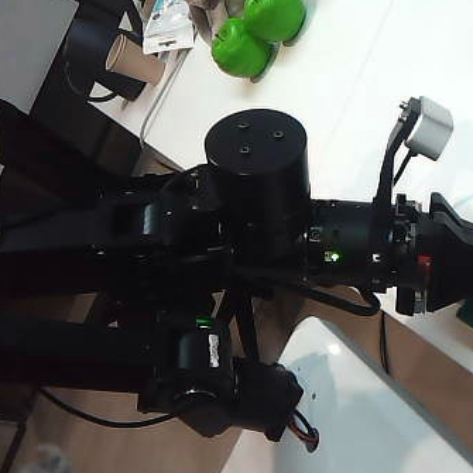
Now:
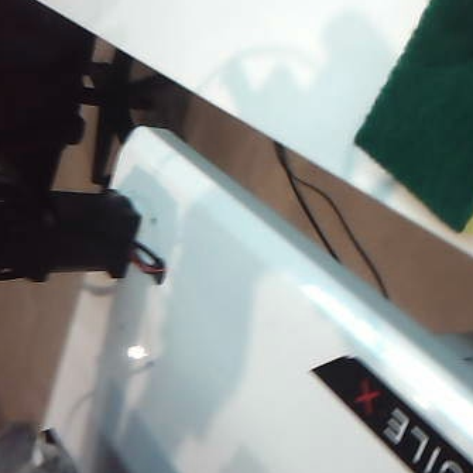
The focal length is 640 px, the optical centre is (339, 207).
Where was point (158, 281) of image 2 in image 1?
[310, 449]
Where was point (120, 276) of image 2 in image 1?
[277, 439]
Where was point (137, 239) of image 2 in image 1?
[297, 408]
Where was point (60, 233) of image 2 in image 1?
[244, 392]
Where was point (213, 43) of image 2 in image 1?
hidden
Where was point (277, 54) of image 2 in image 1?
hidden
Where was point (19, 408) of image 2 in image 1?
out of view
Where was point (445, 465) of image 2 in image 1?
out of view
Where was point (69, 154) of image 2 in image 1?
hidden
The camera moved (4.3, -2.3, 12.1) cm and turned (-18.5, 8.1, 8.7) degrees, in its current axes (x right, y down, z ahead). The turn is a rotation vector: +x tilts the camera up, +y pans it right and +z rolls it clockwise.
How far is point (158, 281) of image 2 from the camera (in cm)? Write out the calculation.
Same point in image 1: (310, 449)
Lens distortion: small
Without the rotation = (310, 449) rotated by (18.5, -8.1, -8.7) degrees = (243, 242)
Shift in x = 243 - 158 = 85 px
Pixels from centre = 243 - 339 = -96 px
Depth = (focal length * move right - pixels from centre * move ahead) / shift = (640 * 4.3 - (-96) * 12.1) / 85 = (2752 - (-1161.6)) / 85 = 3913.6 / 85 = 46.0 cm
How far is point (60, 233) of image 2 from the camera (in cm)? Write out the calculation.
Same point in image 1: (244, 392)
Lens distortion: small
Without the rotation = (244, 392) rotated by (18.5, -8.1, -8.7) degrees = (168, 202)
Shift in x = 168 - 60 = 108 px
Pixels from centre = 168 - 339 = -171 px
Depth = (focal length * move right - pixels from centre * move ahead) / shift = (640 * 4.3 - (-171) * 12.1) / 108 = (2752 - (-2069.1)) / 108 = 4821.1 / 108 = 44.6 cm
